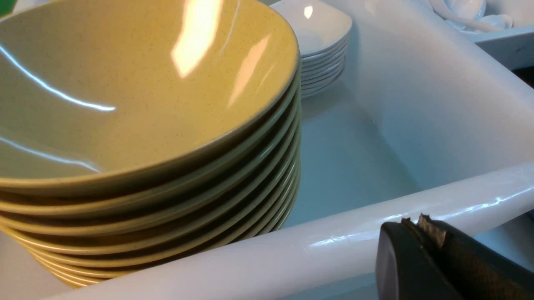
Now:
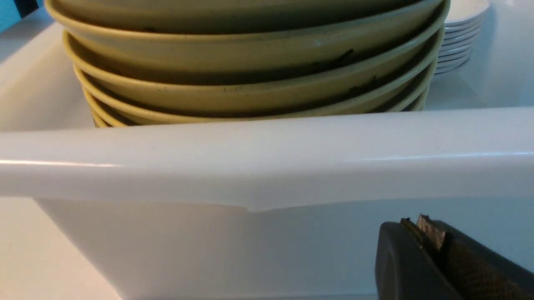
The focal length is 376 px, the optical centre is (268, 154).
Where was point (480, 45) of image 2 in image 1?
[351, 55]
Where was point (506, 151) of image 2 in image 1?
[317, 270]
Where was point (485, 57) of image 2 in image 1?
[356, 66]
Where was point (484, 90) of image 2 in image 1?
[360, 94]
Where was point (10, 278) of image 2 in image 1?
out of view
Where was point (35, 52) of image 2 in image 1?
out of view
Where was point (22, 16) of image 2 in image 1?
out of view
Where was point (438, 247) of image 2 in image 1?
on the gripper
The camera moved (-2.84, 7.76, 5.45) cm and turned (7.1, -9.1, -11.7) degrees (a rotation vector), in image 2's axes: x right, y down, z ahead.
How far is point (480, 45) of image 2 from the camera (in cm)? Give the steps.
Same point in image 1: (351, 55)
Lens distortion: small
With the camera's turn undone = (351, 55) rotated by (-7.1, 9.1, 11.7) degrees = (428, 125)
Parallax in y = 125 - 45 = 80 px
Pixels from centre = 125 - 154 = -29 px
Depth = (focal length * move down - pixels from centre * move ahead) / parallax = (376 * 7.76 - (-29) * 5.45) / 80 = (2917.76 - (-158.05)) / 80 = 3075.81 / 80 = 38.4 cm
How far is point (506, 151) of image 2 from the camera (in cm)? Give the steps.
Same point in image 1: (317, 270)
Lens distortion: small
With the camera's turn undone = (317, 270) rotated by (-7.1, 9.1, 11.7) degrees = (351, 342)
Parallax in y = 342 - 151 = 191 px
Pixels from centre = 342 - 154 = 188 px
Depth = (focal length * move down - pixels from centre * move ahead) / parallax = (376 * 7.76 - 188 * 5.45) / 191 = (2917.76 - 1024.6) / 191 = 1893.16 / 191 = 9.9 cm
